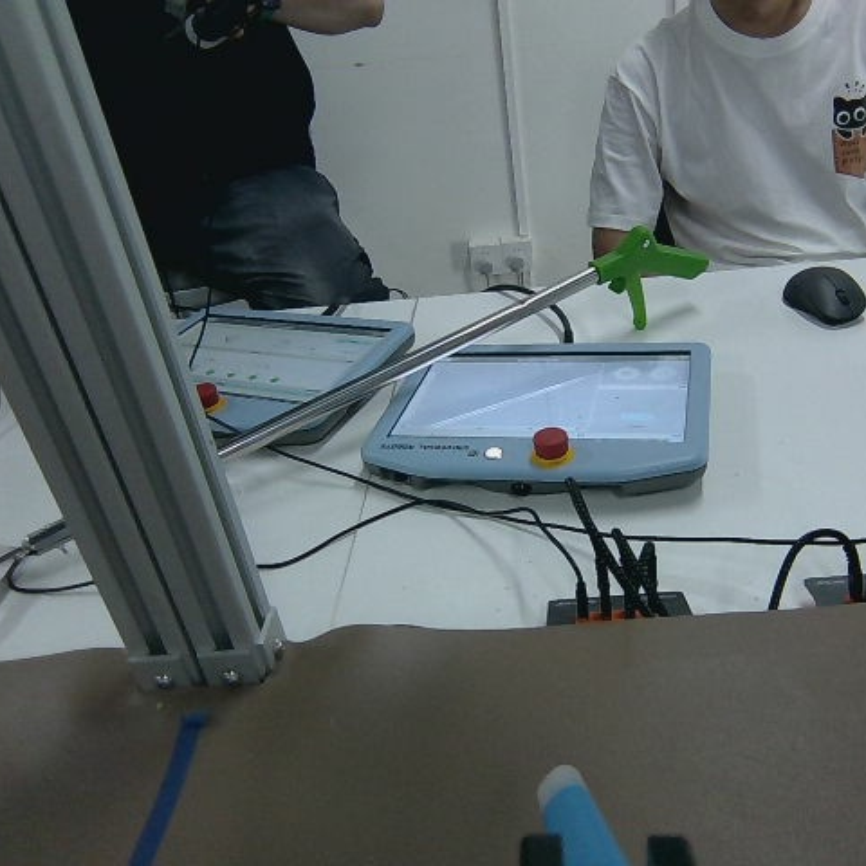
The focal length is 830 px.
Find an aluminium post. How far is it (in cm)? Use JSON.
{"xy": [119, 451], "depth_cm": 33.7}
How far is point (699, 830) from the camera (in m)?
0.331
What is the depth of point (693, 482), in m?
0.689
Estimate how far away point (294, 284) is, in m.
1.138
